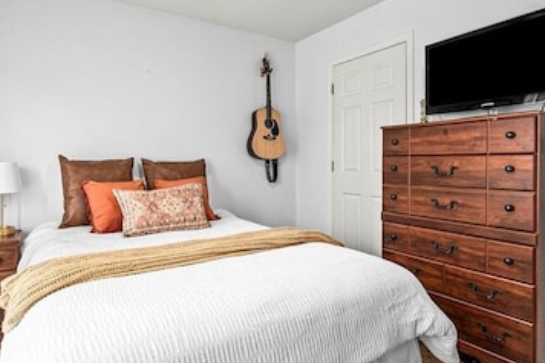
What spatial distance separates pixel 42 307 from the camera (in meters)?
1.20

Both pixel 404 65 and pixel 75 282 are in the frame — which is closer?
pixel 75 282

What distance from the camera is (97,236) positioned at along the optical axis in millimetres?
2328

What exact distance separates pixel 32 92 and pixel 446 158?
9.48ft

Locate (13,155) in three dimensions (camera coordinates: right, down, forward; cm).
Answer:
(-192, -20, 264)

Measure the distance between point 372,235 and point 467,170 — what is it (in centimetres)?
131

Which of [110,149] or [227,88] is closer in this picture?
[110,149]

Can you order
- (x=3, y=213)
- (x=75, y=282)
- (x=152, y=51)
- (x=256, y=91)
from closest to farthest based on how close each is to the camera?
(x=75, y=282), (x=3, y=213), (x=152, y=51), (x=256, y=91)

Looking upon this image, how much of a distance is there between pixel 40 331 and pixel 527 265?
209 centimetres

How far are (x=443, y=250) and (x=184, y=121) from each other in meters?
2.31

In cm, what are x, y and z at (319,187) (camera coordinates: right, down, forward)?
(45, 5, 390)

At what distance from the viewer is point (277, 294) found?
4.52 ft

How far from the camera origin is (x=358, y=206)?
138 inches

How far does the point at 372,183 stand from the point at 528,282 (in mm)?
1521

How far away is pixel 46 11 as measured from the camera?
2.69 metres

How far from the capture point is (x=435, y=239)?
2.36 m

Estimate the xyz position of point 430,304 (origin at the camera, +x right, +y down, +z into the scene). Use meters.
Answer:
(0.68, 0.53, 1.75)

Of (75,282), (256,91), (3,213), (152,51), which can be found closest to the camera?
(75,282)

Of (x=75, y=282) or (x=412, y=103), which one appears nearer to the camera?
(x=75, y=282)

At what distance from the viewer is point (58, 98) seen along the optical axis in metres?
2.78

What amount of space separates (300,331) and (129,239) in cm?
133

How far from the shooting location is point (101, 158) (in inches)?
118

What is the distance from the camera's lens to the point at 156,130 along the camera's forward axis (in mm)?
3246
